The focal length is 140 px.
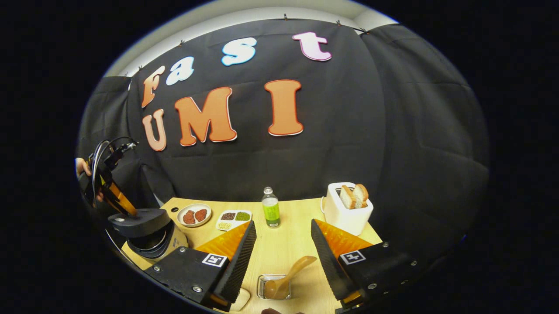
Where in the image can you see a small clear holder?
[274, 288]

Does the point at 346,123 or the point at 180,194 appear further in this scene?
the point at 180,194

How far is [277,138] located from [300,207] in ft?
1.261

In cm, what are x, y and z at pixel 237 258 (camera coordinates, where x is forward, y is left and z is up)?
(7.2, 3.0, -7.8)

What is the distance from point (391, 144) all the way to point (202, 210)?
107.0cm

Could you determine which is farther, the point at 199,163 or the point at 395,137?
the point at 199,163

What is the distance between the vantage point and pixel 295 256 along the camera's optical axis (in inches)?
13.79

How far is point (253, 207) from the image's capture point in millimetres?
664

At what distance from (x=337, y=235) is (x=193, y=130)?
2.540 ft

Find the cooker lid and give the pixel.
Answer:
(139, 218)

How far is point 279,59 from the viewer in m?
0.502

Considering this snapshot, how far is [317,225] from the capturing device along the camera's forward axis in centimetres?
12.6

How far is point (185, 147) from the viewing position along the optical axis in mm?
654

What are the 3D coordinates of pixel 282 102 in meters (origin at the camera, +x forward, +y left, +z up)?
(0.576, -0.010, 0.298)

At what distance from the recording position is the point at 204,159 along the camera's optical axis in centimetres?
67.9

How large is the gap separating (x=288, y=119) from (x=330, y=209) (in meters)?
0.459

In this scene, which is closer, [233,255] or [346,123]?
[233,255]

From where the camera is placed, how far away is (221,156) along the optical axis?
67.1 cm

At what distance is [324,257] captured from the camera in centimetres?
8.2
